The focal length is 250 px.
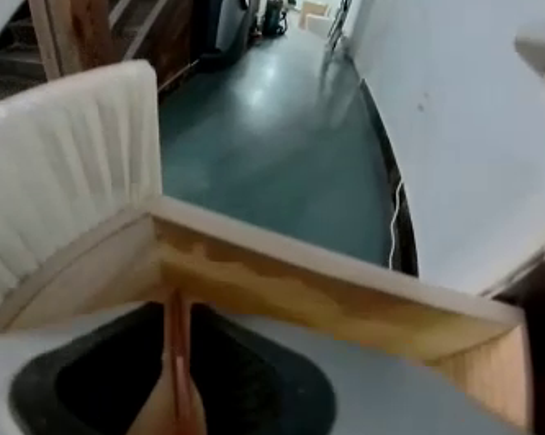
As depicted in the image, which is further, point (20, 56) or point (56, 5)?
point (20, 56)

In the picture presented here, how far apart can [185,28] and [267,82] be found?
0.819 m

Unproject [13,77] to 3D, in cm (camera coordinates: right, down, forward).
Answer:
(-161.8, -91.3, 84.7)

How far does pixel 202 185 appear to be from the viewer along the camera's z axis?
3.547ft

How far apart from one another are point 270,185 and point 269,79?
1.228 meters

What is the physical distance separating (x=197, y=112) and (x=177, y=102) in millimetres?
162

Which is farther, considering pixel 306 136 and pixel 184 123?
pixel 306 136

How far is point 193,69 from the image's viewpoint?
1.563 meters

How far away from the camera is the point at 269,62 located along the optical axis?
2175mm

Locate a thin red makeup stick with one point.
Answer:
(177,394)

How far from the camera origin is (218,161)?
47.19 inches

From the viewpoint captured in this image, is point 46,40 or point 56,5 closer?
point 56,5

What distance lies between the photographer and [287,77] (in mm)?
2053

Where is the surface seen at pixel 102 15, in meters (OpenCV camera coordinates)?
(-0.435, -0.579, 0.440)

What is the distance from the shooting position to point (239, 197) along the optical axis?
3.673 ft

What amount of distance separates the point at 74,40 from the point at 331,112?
1.771 meters

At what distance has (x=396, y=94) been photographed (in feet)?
5.006

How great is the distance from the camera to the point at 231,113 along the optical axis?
57.79 inches
